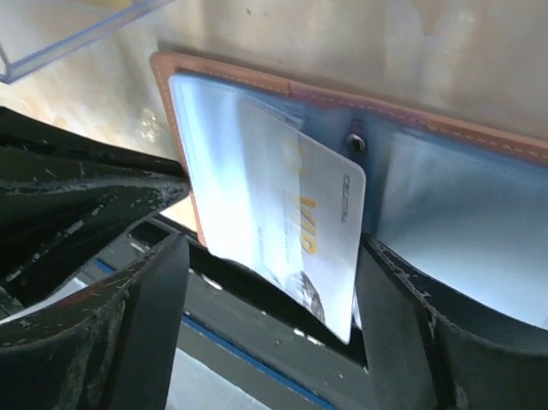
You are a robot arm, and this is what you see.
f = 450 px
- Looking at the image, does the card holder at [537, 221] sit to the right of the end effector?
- yes
